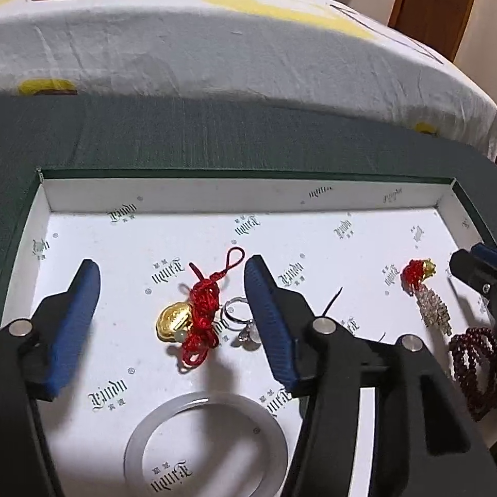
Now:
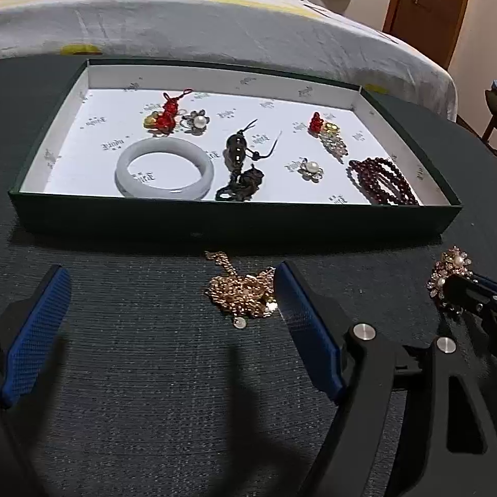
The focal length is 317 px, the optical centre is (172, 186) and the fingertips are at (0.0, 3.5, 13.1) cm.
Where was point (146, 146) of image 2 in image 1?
[172, 404]
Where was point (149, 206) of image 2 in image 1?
out of view
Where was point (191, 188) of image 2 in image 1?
out of view
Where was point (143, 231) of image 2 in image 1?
out of view
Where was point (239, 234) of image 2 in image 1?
out of view
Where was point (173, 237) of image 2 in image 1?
out of view
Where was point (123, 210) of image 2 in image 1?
out of view
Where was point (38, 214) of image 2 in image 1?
out of view
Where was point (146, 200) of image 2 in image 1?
out of view
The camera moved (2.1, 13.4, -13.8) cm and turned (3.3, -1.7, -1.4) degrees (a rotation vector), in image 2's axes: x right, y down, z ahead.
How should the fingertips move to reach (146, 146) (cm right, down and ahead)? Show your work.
In image 1: (172, 404)
Lens distortion: too large to triangulate
Depth by eye ~ 24.5 cm
Right of the camera = (x - centre x) * depth / focal length = (146 - 172) * 24.5 / 317 = -2.0 cm
Down from the camera = (y - centre y) * depth / focal length = (146 - 186) * 24.5 / 317 = -3.1 cm
From the fingertips = (right, down, depth) - fingertips = (-2.0, -3.1, 24.5) - (0.0, 3.5, 13.1) = (-2.0, -6.6, 11.4) cm
Would the fingertips close on that exact spot? no
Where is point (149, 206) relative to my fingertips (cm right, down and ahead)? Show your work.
In image 1: out of view, so can't triangulate
Depth by eye ~ 16.1 cm
Right of the camera = (x - centre x) * depth / focal length = (149 - 172) * 16.1 / 317 = -1.2 cm
Down from the camera = (y - centre y) * depth / focal length = (206 - 186) * 16.1 / 317 = 1.0 cm
From the fingertips = (right, down, depth) - fingertips = (-1.2, 1.0, 16.1) - (0.0, 3.5, 13.1) = (-1.2, -2.5, 3.0) cm
Would the fingertips close on that exact spot? no
